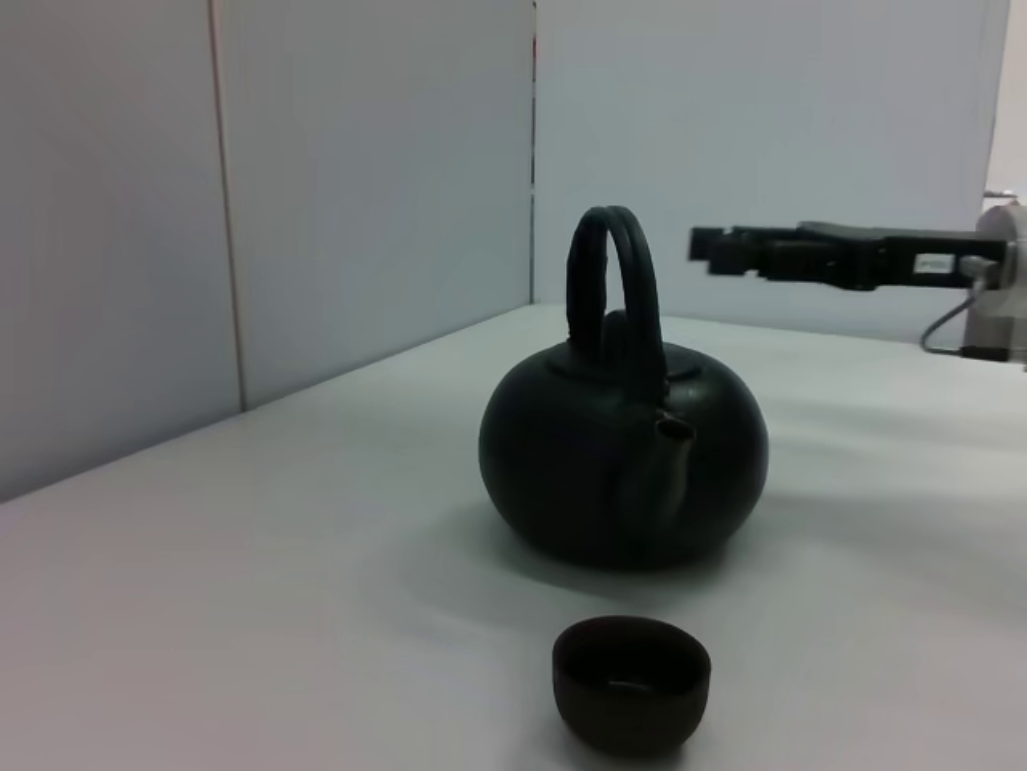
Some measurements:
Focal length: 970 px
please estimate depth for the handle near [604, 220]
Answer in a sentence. The camera is 41.3 cm from the handle near [604, 220].
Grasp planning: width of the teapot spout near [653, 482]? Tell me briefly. Around 2.5 cm, I'd say.
